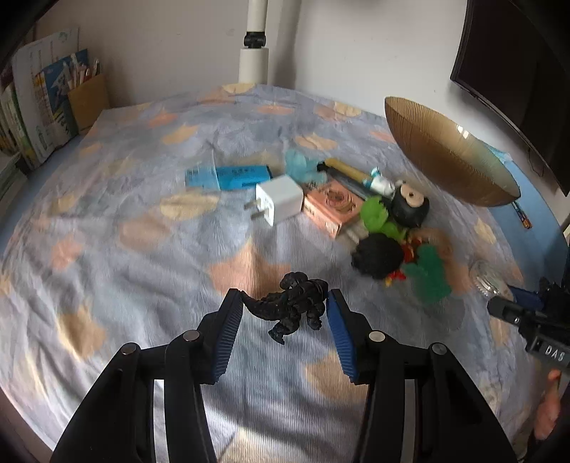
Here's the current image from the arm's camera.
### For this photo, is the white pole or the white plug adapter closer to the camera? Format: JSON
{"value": "white plug adapter"}

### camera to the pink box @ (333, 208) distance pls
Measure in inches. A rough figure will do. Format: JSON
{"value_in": 6}

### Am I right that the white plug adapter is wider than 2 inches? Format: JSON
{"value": false}

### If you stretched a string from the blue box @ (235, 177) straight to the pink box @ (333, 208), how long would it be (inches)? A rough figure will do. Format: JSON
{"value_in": 3}

